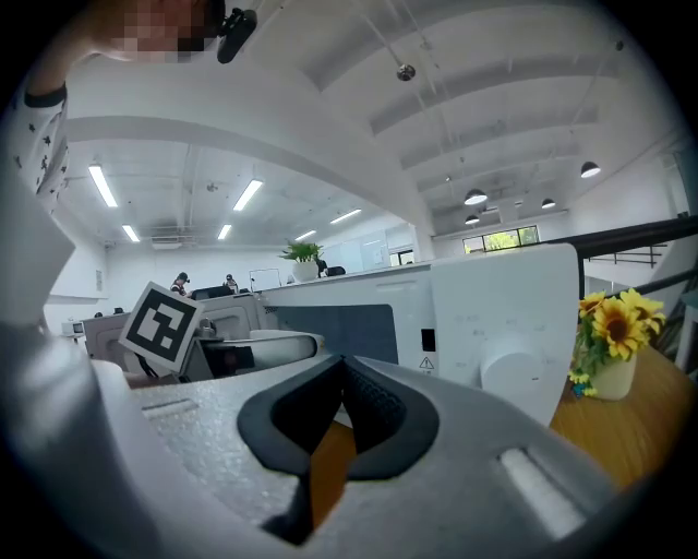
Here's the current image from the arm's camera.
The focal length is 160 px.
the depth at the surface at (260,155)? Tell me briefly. 3.8 ft.
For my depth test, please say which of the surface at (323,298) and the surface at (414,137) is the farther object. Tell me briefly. Looks like the surface at (414,137).
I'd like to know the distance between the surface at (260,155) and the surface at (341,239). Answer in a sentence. I'd say 15.0 ft.
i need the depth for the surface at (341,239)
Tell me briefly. 18.7 ft, roughly.
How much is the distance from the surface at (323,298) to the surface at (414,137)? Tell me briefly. approx 13.0 ft
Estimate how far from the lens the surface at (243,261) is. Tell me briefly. Looks like 17.7 ft.
